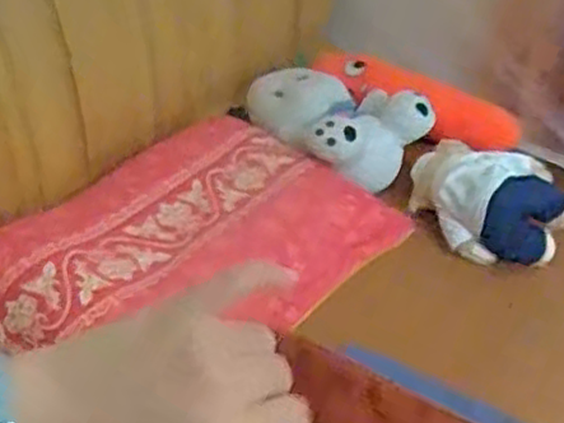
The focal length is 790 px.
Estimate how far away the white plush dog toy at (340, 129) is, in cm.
139.5
